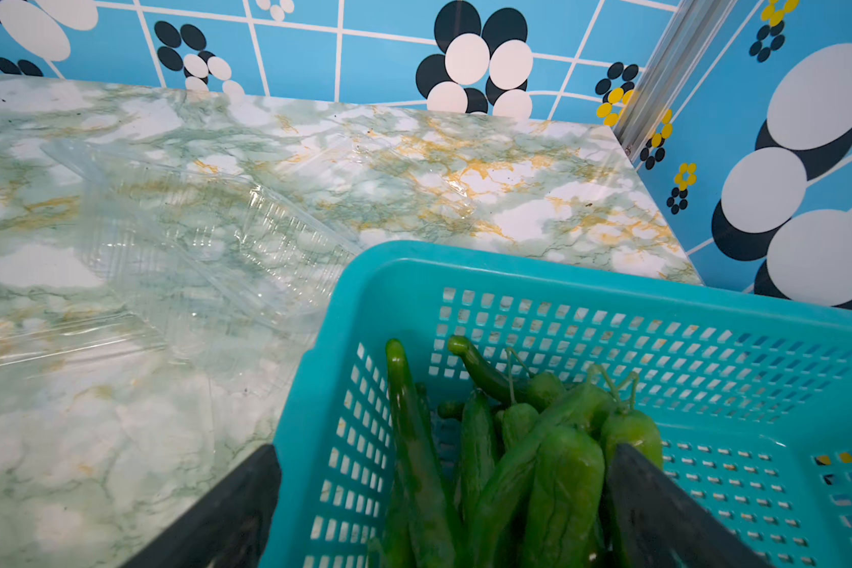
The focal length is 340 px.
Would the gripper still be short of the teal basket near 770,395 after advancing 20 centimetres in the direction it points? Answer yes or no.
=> no
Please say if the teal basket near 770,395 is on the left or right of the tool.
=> right
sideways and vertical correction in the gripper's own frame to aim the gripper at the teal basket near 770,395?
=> 21.8 centimetres to the right and 8.1 centimetres down
